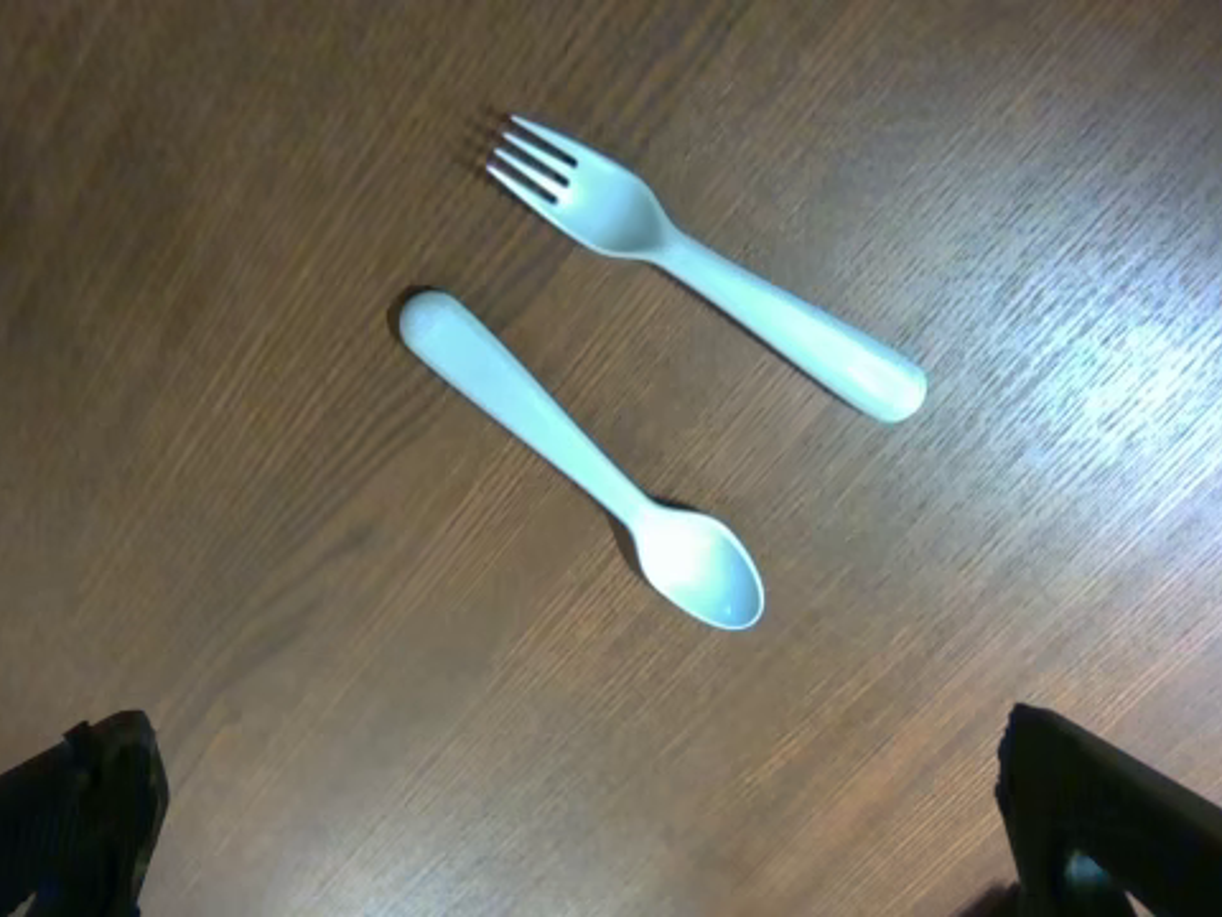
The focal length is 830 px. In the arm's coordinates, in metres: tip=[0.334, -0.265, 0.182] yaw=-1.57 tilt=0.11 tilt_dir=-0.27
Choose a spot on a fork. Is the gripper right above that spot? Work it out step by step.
Fork: at (581, 189)
Spot straight below the gripper: (547, 376)
Gap right in the picture ≈ 0.010 m
Gap up in the picture ≈ 0.059 m
Picture right, in the arm's axes = (cos(yaw), sin(yaw)) = (cos(-1.57), sin(-1.57)) = (0.001, -1.000)
Picture up, in the arm's axes = (-sin(yaw), cos(yaw)) = (1.000, 0.001)
Move = gap right * picture right + gap up * picture up = 0.010 * (0.001, -1.000) + 0.059 * (1.000, 0.001) = (0.059, -0.010) m
Goal = tip + move = (0.334, -0.265) + (0.059, -0.010) = (0.393, -0.275) m
Length of the move = sqrt(0.059^2 + (-0.010)^2) = 0.060 m
Lined up (within 0.02 m)? 0.060 >= 0.02, so no
